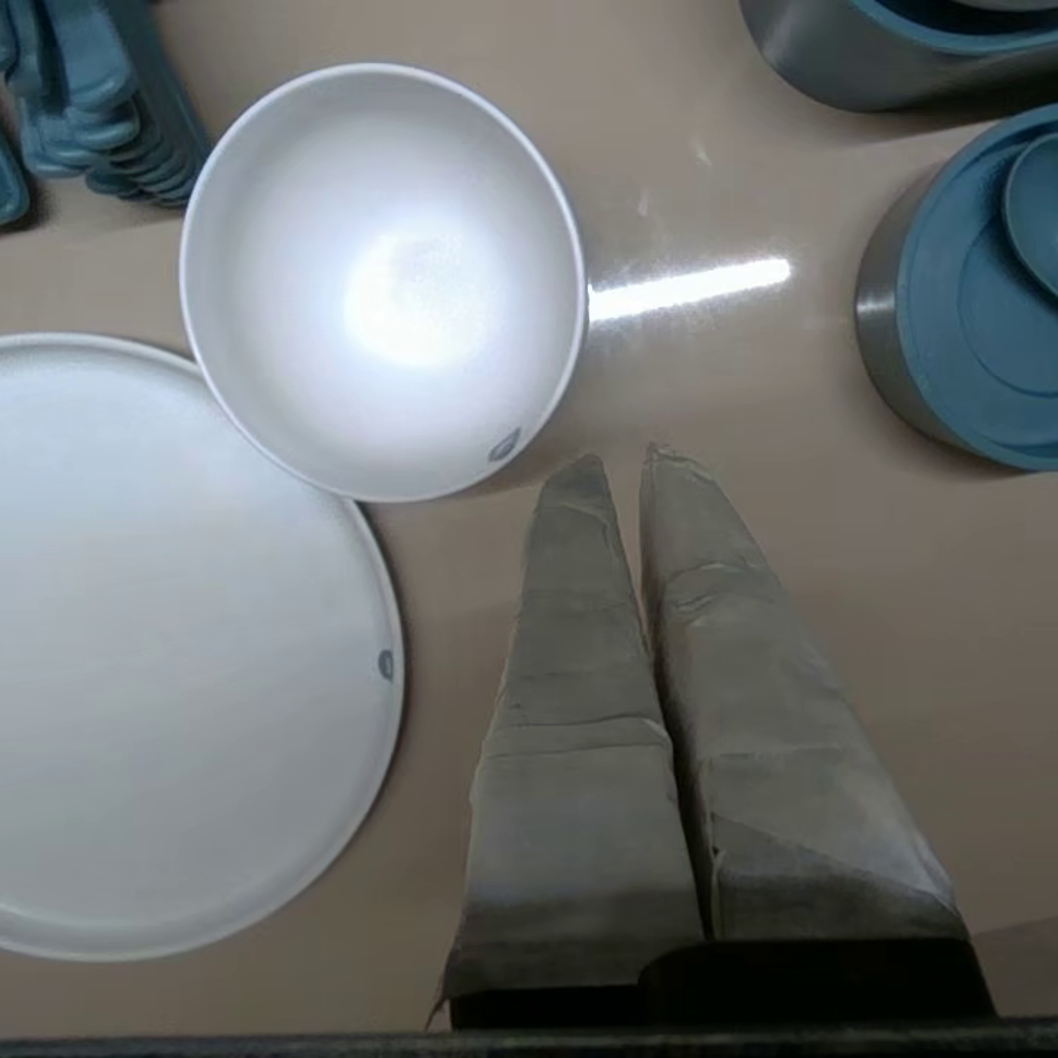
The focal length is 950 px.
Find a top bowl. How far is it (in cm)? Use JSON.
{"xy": [382, 281], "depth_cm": 31.6}
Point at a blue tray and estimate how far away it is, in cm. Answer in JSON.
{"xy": [1008, 379], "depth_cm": 34.5}
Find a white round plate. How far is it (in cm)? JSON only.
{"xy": [75, 663], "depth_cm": 37.7}
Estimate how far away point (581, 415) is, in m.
0.37
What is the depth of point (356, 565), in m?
0.37
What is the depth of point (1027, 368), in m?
0.34
